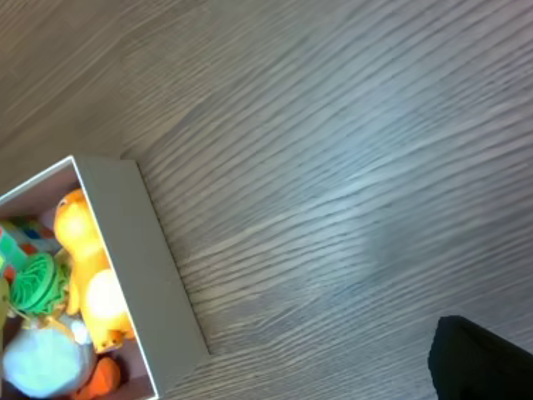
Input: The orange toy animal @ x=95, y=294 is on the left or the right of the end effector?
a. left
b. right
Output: a.
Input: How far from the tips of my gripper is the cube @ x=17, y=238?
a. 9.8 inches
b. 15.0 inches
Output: b.
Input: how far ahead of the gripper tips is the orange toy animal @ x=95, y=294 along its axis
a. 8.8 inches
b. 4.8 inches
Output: a.
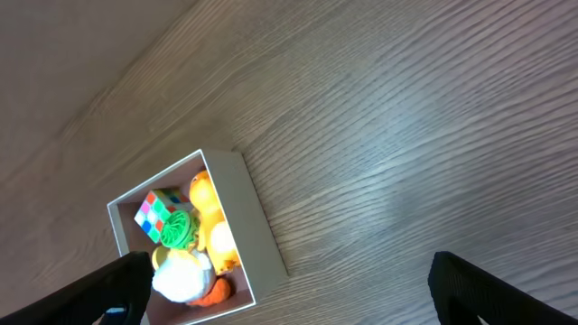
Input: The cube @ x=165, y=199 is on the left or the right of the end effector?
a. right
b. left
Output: b.
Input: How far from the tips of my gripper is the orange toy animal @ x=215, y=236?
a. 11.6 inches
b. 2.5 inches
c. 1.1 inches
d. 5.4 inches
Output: a.
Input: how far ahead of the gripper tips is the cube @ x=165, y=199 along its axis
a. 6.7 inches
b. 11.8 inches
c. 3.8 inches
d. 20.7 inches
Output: b.
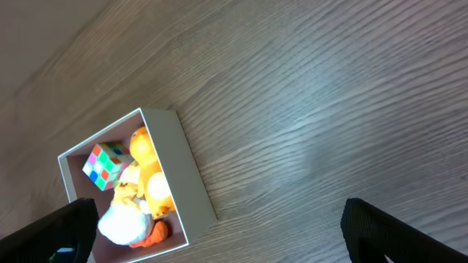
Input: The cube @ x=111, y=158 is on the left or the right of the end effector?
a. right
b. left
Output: b.
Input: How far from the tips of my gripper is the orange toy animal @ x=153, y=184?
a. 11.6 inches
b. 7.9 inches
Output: a.
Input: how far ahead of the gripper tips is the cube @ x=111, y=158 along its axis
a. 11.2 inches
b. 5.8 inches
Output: a.
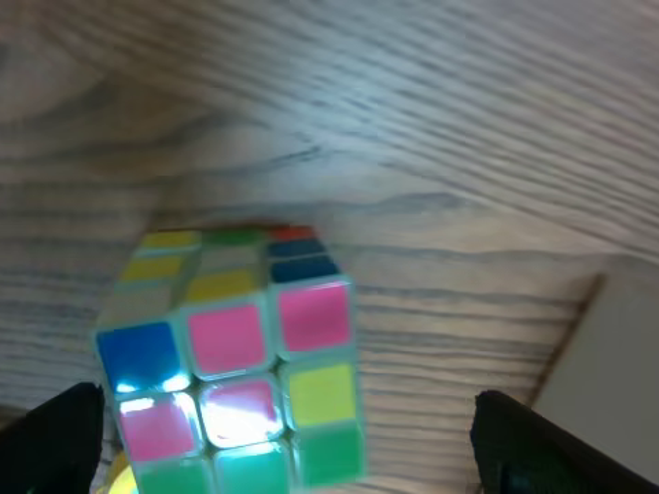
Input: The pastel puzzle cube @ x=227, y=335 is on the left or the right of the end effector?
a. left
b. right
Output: a.
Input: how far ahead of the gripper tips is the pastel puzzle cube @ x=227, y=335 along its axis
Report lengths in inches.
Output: 0.4 inches
